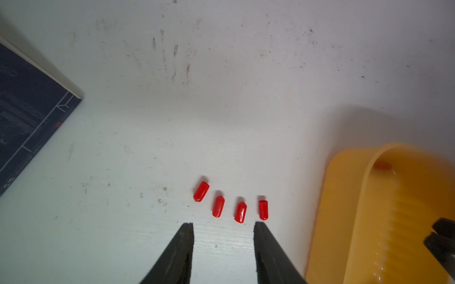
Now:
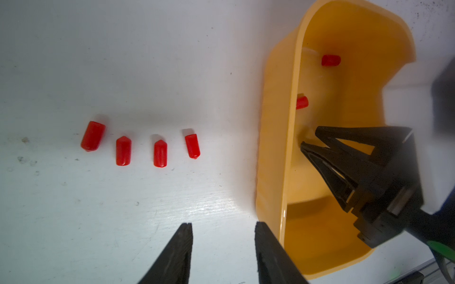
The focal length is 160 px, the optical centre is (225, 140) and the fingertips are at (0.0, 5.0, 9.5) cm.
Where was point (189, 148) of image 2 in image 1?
[261, 211]
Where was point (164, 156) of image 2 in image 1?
[243, 214]
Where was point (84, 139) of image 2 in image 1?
[195, 192]
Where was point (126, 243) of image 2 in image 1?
[202, 276]
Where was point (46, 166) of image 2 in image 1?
[170, 207]
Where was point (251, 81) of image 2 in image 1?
[312, 165]
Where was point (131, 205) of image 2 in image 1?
[212, 247]
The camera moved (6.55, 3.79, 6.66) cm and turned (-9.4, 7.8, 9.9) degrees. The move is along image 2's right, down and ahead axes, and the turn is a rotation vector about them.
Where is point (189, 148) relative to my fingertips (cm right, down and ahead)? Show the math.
In image 1: (261, 211)
Lens distortion: small
With the camera's turn undone = (261, 211) rotated by (9.4, -7.8, -9.9) degrees = (246, 176)
Shift in x = 246 − 189 = 57 px
Pixels from centre = 246 − 225 = 21 px
Depth = (focal length × move right − pixels from centre × move ahead) ÷ shift = (160 × 6.55 − 21 × 6.66) ÷ 57 = (1048 − 139.86) ÷ 57 = 908.14 ÷ 57 = 15.9 cm
Right of the camera = (x − centre x) × depth ÷ focal length = (189 − 225) × 15.9 ÷ 160 = -3.6 cm
Down from the camera = (y − centre y) × depth ÷ focal length = (148 − 140) × 15.9 ÷ 160 = 0.8 cm
From the fingertips = (right, down, depth) − fingertips = (-3.6, 0.8, 15.9) − (0.0, 5.0, 9.5) = (-3.6, -4.2, 6.4) cm
Between the fingers? no
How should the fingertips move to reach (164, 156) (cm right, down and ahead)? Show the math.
In image 1: (243, 214)
Lens distortion: small
With the camera's turn undone = (243, 214) rotated by (9.4, -7.8, -9.9) degrees = (230, 182)
Shift in x = 230 − 164 = 66 px
Pixels from centre = 230 − 225 = 5 px
Depth = (focal length × move right − pixels from centre × move ahead) ÷ shift = (160 × 6.55 − 5 × 6.66) ÷ 66 = (1048 − 33.3) ÷ 66 = 1014.7 ÷ 66 = 15.4 cm
Right of the camera = (x − centre x) × depth ÷ focal length = (164 − 225) × 15.4 ÷ 160 = -5.9 cm
Down from the camera = (y − centre y) × depth ÷ focal length = (156 − 140) × 15.4 ÷ 160 = 1.5 cm
From the fingertips = (right, down, depth) − fingertips = (-5.9, 1.5, 15.4) − (0.0, 5.0, 9.5) = (-5.9, -3.5, 5.9) cm
Between the fingers? no
